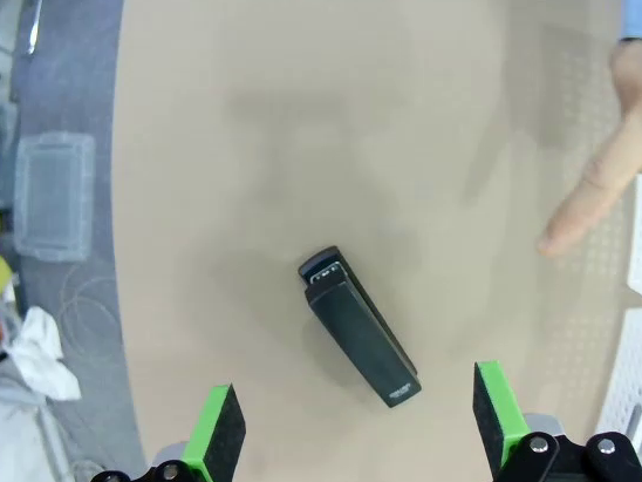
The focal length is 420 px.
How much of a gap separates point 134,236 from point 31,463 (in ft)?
4.830

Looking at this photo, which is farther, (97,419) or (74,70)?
(97,419)

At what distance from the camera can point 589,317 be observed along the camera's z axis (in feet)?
1.029

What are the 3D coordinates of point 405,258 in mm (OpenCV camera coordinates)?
(61, 12, 303)

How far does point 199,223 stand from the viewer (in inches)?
11.71

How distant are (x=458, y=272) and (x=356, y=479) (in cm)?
20.1

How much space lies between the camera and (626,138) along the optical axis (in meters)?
0.151

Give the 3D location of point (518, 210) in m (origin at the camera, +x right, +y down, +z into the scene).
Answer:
(0.149, -0.024, 0.299)

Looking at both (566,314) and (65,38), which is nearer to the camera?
(566,314)

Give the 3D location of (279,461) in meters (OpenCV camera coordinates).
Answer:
(-0.036, 0.188, 0.329)

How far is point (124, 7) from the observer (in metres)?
0.271

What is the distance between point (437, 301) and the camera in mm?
309

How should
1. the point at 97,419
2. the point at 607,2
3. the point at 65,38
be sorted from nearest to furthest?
the point at 607,2 → the point at 65,38 → the point at 97,419

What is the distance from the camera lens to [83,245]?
3.821 ft

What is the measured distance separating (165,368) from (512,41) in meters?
0.373

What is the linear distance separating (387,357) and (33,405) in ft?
5.185

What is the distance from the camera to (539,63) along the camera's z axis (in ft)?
0.923

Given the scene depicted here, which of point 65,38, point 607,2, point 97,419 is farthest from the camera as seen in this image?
point 97,419

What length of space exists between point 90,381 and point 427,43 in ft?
4.708

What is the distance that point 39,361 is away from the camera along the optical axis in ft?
3.947

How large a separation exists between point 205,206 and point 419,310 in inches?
6.87

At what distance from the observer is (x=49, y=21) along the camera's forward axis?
3.532ft

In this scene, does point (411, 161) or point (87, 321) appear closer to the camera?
point (411, 161)
